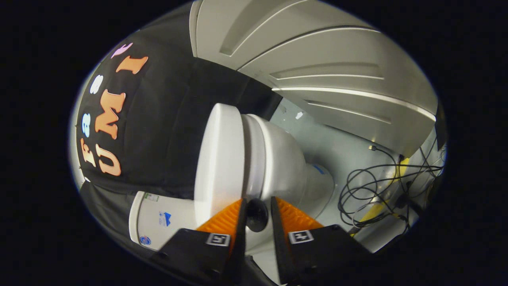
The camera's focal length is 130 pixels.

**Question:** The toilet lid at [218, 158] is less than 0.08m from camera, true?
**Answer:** Nope.

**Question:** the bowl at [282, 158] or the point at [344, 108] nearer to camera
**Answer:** The bowl at [282, 158].

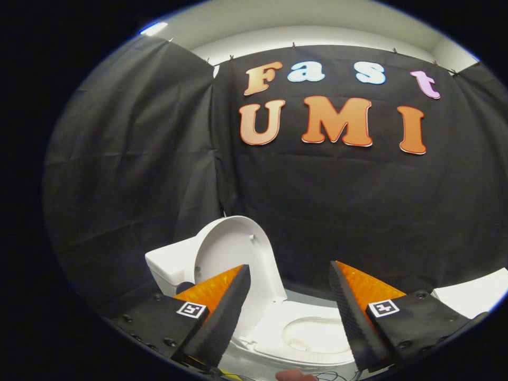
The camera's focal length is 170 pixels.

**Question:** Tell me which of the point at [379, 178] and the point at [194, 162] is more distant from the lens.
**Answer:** The point at [194, 162].

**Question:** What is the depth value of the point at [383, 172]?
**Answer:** 0.739m.

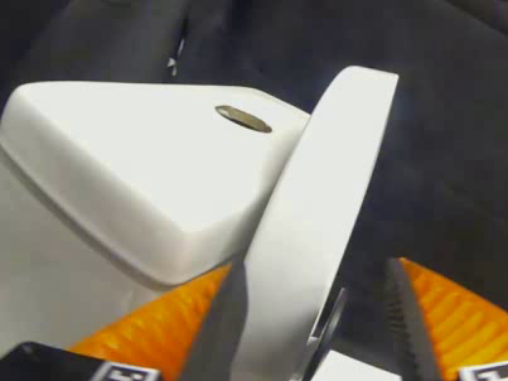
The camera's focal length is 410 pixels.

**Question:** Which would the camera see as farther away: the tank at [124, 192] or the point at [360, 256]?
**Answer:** The point at [360, 256].

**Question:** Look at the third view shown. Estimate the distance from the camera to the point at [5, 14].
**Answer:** 0.692m.

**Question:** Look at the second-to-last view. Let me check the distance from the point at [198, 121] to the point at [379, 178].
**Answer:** 1.346m.

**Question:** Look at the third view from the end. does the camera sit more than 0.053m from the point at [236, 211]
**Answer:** Yep.

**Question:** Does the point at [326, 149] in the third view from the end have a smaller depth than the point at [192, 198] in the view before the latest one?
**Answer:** Yep.

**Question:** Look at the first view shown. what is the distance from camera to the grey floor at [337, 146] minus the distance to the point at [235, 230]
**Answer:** 0.360m.

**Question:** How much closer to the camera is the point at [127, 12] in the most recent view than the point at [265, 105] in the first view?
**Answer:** 0.300m.

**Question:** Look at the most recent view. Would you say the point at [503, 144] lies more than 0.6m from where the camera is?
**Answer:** Yep.

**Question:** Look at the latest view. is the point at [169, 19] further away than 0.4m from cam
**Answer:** Yep.

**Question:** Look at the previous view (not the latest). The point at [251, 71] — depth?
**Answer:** 1.103m.

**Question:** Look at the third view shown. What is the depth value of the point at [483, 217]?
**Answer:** 0.963m.

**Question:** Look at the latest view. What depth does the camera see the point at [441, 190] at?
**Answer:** 0.992m.

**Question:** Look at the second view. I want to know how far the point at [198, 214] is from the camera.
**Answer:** 1.197m.

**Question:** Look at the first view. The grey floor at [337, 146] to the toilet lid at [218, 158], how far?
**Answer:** 0.466m.

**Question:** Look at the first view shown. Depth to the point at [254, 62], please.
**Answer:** 0.226m.

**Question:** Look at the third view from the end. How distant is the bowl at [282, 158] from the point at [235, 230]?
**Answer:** 0.123m.

